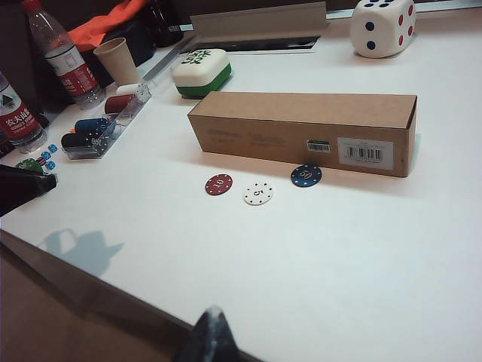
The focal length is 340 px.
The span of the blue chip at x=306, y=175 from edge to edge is 3.7 centimetres.
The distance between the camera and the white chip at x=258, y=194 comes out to 42.8 centimetres.
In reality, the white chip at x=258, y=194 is 3.7 centimetres wide.
